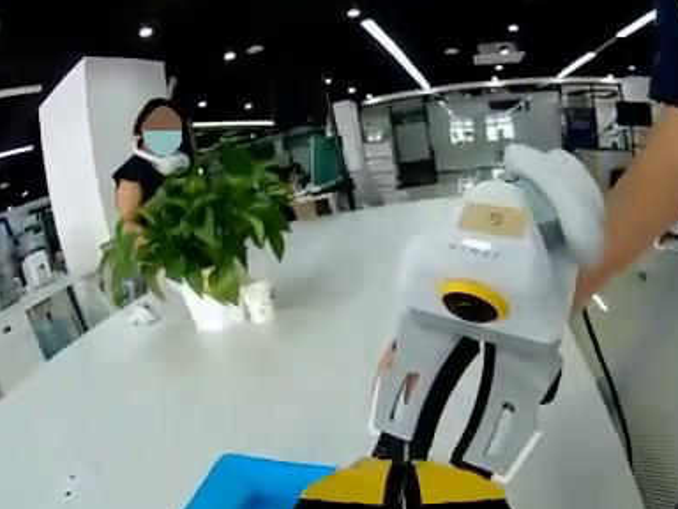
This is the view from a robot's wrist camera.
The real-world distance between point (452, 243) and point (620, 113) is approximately 518.1 centimetres.
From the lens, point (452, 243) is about 12.9 centimetres away.
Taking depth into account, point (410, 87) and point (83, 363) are 561.4 centimetres apart.
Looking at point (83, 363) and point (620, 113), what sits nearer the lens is point (83, 363).
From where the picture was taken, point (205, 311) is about 70.0 centimetres away.
